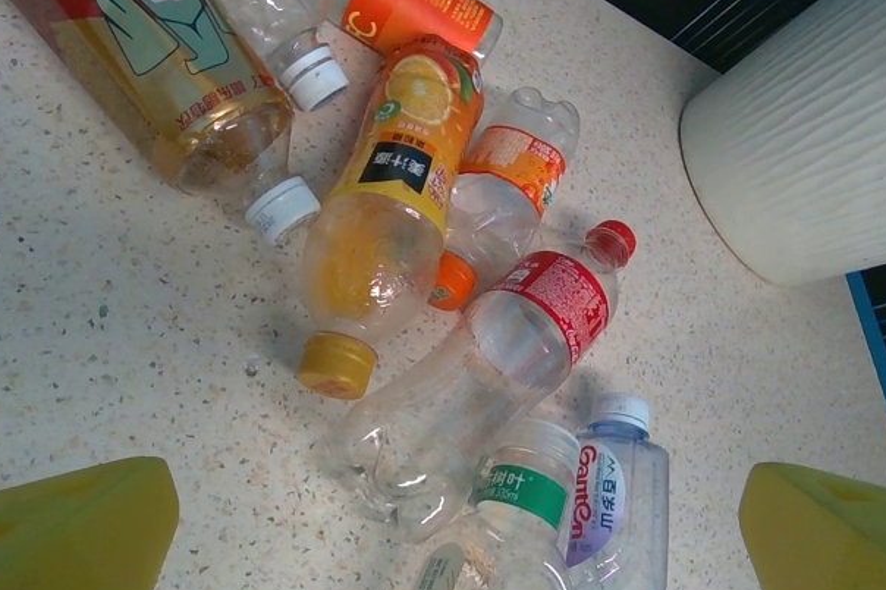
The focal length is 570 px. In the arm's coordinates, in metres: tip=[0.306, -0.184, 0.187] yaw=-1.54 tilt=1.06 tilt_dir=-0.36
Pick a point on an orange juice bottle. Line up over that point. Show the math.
Orange juice bottle: at (383, 210)
Where the gripper would land: (210, 530)
Gap right in the image ≈ 0.035 m
Gap up in the image ≈ 0.129 m
Image right, in the arm's axes = (cos(yaw), sin(yaw)) = (cos(-1.54), sin(-1.54)) = (0.031, -1.000)
Image up, in the arm's axes = (-sin(yaw), cos(yaw)) = (1.000, 0.031)
Move = gap right × image right + gap up × image up = 0.035 × (0.031, -1.000) + 0.129 × (1.000, 0.031) = (0.130, -0.031) m
Target = tip + move = (0.306, -0.184) + (0.130, -0.031) = (0.436, -0.215) m
Distance to move = √(0.130² + (-0.031)²) = 0.134 m
Lined up already (within 0.02 m)? 0.134 ≥ 0.02, so no
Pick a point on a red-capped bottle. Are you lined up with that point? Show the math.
Red-capped bottle: at (544, 304)
Where the gripper would land: (210, 530)
Gap right in the image ≈ 0.125 m
Gap up in the image ≈ 0.106 m
Image right, in the arm's axes = (cos(yaw), sin(yaw)) = (cos(-1.54), sin(-1.54)) = (0.031, -1.000)
Image up, in the arm's axes = (-sin(yaw), cos(yaw)) = (1.000, 0.031)
Move = gap right × image right + gap up × image up = 0.125 × (0.031, -1.000) + 0.106 × (1.000, 0.031) = (0.110, -0.122) m
Target = tip + move = (0.306, -0.184) + (0.110, -0.122) = (0.416, -0.306) m
Distance to move = √(0.110² + (-0.122)²) = 0.164 m
Lined up (within 0.02 m)? 0.164 ≥ 0.02, so no
